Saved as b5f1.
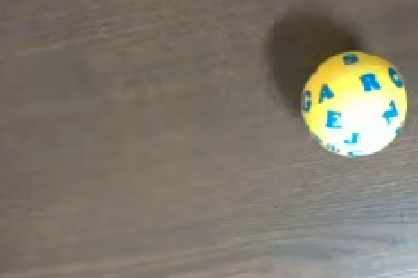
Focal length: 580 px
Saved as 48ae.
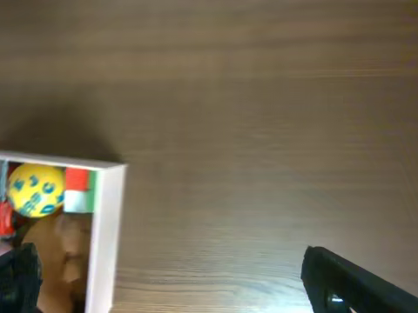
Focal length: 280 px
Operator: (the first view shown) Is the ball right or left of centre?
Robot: right
